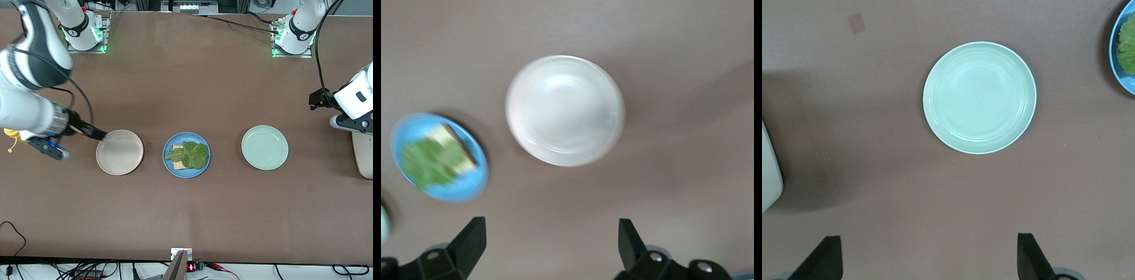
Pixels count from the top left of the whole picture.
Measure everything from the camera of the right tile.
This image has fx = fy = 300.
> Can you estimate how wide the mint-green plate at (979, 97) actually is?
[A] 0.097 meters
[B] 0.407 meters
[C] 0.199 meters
[C] 0.199 meters
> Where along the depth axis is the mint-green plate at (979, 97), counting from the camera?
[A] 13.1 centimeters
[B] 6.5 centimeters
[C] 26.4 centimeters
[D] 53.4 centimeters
[D] 53.4 centimeters
